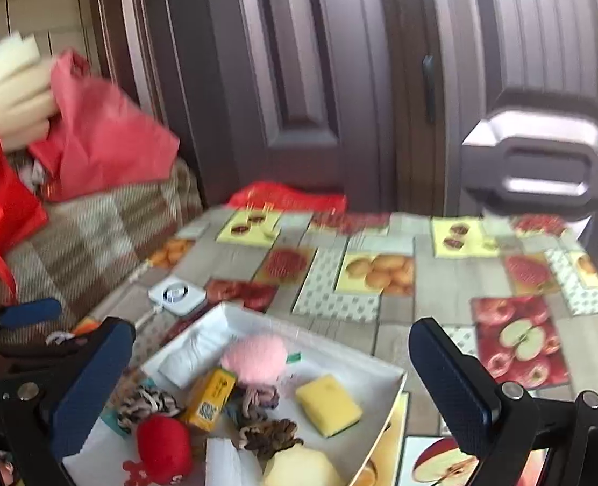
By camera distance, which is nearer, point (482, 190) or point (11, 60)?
point (11, 60)

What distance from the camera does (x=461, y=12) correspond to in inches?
22.77

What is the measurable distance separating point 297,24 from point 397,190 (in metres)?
0.494

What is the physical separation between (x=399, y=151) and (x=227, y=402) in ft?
1.973

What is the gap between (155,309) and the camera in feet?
1.542

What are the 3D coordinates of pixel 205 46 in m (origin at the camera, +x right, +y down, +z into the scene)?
(-0.254, -0.553, 0.784)

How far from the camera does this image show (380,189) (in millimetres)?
875

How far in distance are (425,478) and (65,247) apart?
0.657 metres

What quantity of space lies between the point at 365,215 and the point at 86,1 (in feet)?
3.554

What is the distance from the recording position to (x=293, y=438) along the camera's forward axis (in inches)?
10.63

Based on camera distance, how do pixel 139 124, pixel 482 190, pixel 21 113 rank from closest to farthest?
1. pixel 21 113
2. pixel 139 124
3. pixel 482 190

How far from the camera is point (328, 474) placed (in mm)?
231

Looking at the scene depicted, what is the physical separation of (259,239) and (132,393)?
395 mm

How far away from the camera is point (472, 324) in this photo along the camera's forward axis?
388 mm

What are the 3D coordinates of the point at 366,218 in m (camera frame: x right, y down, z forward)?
(0.136, -0.049, 0.655)

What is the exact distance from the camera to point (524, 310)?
1.249 feet

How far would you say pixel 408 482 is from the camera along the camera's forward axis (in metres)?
0.233

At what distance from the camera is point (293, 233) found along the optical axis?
636 millimetres

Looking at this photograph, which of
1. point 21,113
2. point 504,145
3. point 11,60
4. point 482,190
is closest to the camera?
point 11,60

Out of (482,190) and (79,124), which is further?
(482,190)

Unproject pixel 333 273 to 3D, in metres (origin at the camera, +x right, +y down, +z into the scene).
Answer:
(0.055, 0.049, 0.523)

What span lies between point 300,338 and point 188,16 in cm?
83.2
